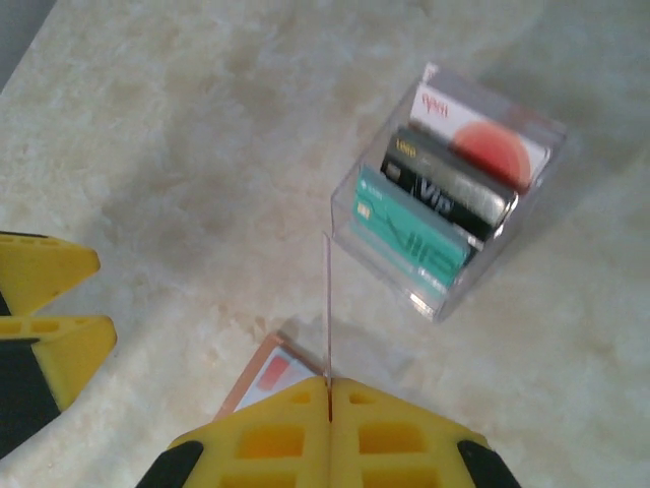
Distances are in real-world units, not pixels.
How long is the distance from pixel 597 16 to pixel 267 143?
10.99 inches

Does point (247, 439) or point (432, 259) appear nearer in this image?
point (247, 439)

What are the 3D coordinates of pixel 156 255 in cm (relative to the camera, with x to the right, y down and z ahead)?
(-15.6, 0.7, 37.0)

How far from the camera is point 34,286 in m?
0.251

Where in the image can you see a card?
(327, 306)

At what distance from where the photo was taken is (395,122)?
0.269 metres

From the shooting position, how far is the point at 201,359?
0.326 metres

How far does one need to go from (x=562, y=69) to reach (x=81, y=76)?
0.515m

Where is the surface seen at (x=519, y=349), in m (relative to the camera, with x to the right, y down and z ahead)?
(0.125, 0.065, 0.256)

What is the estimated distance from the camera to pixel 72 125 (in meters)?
0.461

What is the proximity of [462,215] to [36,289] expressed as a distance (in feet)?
0.897

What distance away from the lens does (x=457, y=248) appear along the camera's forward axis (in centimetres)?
23.4

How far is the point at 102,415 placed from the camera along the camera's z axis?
0.341 metres

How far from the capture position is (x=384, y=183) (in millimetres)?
259

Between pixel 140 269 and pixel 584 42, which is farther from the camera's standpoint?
pixel 140 269

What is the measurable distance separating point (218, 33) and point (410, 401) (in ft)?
1.338

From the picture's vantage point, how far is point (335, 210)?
296 mm

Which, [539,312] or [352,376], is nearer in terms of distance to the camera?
[539,312]
